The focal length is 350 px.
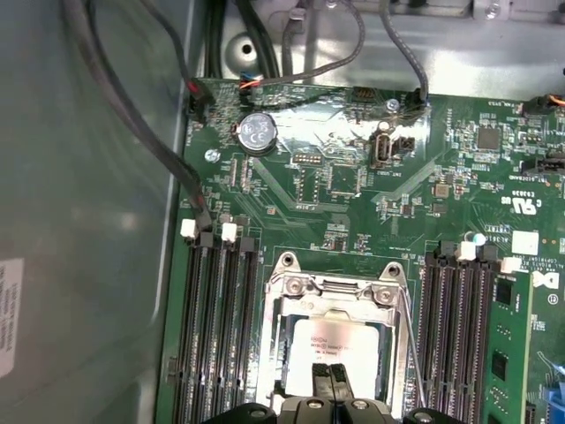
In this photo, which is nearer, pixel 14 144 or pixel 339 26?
pixel 14 144

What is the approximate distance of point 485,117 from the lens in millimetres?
185

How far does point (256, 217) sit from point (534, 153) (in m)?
0.150

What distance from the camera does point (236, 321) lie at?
184 millimetres

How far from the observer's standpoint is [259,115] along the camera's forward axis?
0.185 meters

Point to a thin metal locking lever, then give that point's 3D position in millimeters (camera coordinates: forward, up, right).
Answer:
(412, 347), at (178, -67, 66)

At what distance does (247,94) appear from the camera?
18.1 centimetres

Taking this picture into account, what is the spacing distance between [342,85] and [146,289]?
15.3cm

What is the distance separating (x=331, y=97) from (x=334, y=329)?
0.122 metres

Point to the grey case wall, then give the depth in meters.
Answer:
(80, 222), 0.114 meters

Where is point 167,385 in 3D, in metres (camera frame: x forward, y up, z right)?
(0.184, -0.090, -0.061)

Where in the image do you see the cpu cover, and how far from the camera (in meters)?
(335, 296), 0.178 meters

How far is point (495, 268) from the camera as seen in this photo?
170 mm

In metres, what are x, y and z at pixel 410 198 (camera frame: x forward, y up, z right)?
(0.185, 0.009, 0.067)

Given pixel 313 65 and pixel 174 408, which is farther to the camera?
pixel 313 65

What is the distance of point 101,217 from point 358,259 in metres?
0.122

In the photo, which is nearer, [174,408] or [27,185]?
[27,185]

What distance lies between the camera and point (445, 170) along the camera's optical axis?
18.5 centimetres

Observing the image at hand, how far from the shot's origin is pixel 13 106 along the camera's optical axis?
0.083m

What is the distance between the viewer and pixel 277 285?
0.184 metres
